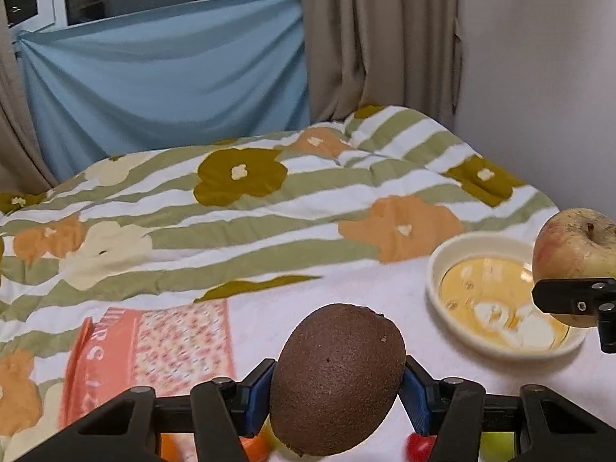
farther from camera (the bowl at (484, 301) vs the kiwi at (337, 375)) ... the bowl
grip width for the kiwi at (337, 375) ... 45 mm
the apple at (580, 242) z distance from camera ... 170 mm
